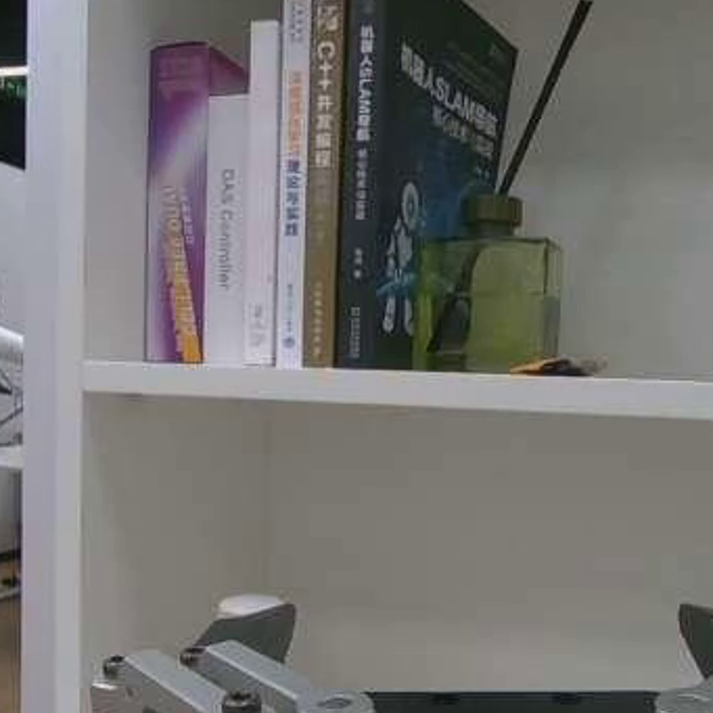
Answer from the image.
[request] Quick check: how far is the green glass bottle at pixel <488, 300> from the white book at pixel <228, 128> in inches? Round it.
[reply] Just about 8 inches.
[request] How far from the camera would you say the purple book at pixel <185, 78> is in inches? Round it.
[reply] Depth: 21 inches.
